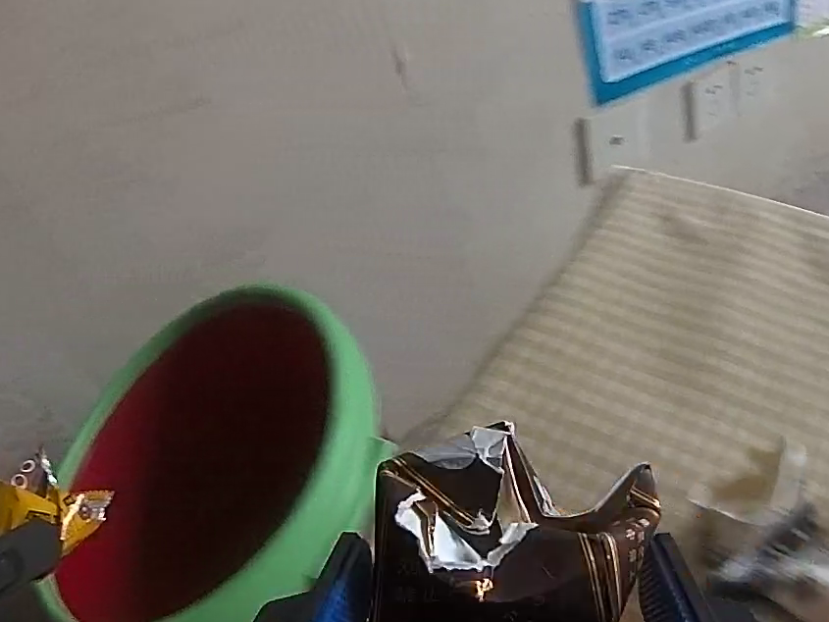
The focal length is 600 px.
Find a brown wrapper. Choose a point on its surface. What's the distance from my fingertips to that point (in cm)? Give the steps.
Where the fingertips would meet: pixel (507, 567), depth ~ 12.9 cm
Brown wrapper: pixel (499, 587), depth ~ 9.7 cm
Forward = object depth - fingertip depth = 9.7 - 12.9 = -3.2 cm
Right of the fingertips ~ -0.2 cm
Down from the fingertips ~ -0.5 cm
Straight-line distance = sqrt(forward**2 + right**2 + down**2) = sqrt((-3.2)**2 + (-0.2)**2 + (-0.5)**2) = 3.2 cm
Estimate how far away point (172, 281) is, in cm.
46.5
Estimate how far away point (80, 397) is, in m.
0.470
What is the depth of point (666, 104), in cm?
65.3
